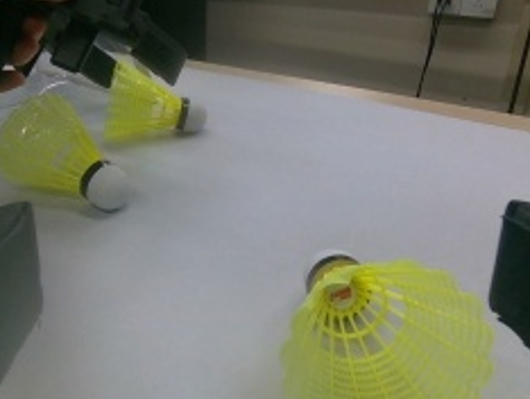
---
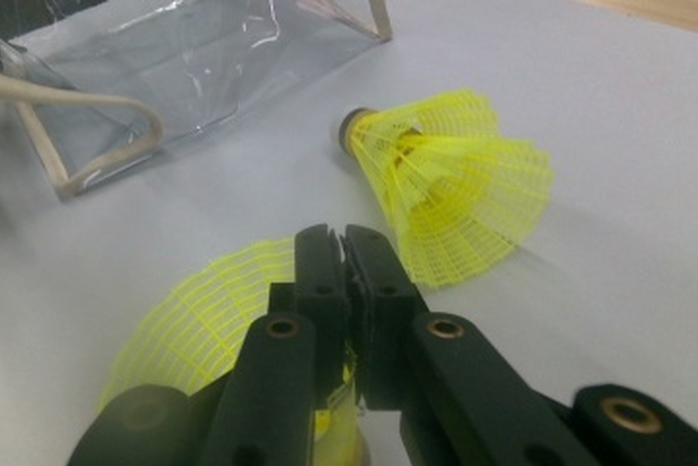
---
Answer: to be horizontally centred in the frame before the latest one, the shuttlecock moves right.
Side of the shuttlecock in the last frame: right.
